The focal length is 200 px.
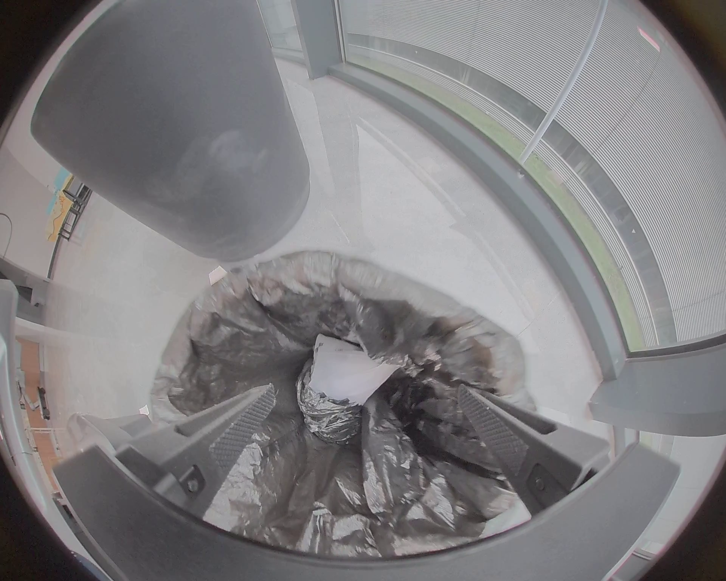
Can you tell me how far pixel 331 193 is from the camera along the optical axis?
0.38m

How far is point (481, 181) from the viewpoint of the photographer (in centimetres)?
36.0

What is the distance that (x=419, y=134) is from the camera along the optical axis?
407 mm

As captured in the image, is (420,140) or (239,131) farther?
(420,140)

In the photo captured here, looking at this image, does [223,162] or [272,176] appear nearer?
[223,162]

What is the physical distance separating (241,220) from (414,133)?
1.524 ft

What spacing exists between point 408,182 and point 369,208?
10.9 cm

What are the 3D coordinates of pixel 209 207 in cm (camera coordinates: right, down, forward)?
(-20.0, -11.1, 20.5)

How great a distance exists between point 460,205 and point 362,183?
0.21m

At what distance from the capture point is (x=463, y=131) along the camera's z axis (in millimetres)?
350

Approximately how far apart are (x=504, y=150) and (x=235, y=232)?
0.57 m

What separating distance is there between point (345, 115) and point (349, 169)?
0.25 meters

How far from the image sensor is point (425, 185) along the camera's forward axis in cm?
36.9

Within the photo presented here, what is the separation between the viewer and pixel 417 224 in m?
0.35

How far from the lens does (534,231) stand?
0.31 m

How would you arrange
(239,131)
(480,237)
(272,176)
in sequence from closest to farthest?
(239,131)
(272,176)
(480,237)

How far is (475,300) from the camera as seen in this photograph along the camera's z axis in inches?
12.23

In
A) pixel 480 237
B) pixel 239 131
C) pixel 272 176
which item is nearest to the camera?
pixel 239 131

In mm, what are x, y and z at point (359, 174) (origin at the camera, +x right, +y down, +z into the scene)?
(-6, -256, 389)

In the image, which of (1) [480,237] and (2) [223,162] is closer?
(2) [223,162]

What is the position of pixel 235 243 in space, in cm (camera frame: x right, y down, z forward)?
(-21.7, -8.3, 29.3)

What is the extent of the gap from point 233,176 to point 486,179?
0.47 m

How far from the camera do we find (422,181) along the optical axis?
1.221ft
